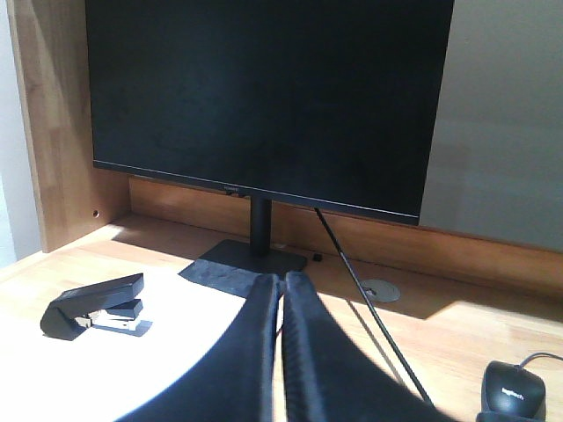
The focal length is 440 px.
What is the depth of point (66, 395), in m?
0.461
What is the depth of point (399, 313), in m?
0.625
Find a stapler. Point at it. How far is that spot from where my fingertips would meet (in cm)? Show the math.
Where the fingertips would meet: pixel (277, 305), depth ≈ 12.0 cm
Stapler: pixel (106, 303), depth ≈ 53.6 cm
Ahead = object depth - fingertip depth = 53.6 - 12.0 = 41.6 cm
Right of the fingertips ≈ -20.6 cm
Down from the fingertips ≈ 10.1 cm
Straight-line distance = √(ahead² + right² + down²) = √(41.6² + (-20.6)² + 10.1²) = 47.5 cm
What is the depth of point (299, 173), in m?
0.593
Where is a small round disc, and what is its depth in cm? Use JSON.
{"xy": [380, 290], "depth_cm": 68.1}
